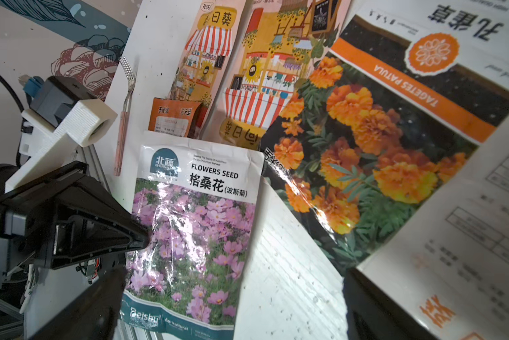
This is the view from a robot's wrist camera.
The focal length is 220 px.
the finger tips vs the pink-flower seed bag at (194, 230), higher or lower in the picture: Lower.
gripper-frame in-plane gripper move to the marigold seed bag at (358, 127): Right: 87 mm; up: 33 mm.
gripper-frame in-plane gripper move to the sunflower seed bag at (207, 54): Left: 32 mm; up: 63 mm.
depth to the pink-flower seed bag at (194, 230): 197 mm.
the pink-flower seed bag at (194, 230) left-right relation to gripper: Left.
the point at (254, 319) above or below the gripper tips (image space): Below.
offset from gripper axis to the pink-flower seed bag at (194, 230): Left: 33 mm; down: 59 mm.
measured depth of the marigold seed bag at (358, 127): 154 mm.
